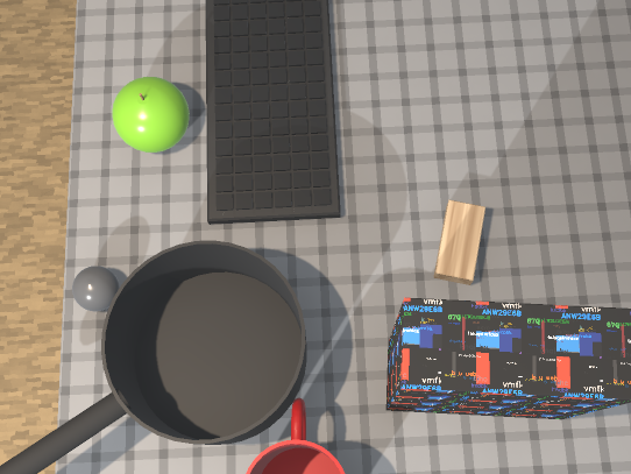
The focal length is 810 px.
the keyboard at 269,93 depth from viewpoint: 82 centimetres.
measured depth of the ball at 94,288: 74 centimetres.
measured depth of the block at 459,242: 76 centimetres.
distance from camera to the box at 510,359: 55 centimetres.
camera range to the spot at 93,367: 76 centimetres.
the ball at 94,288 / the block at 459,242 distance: 34 centimetres.
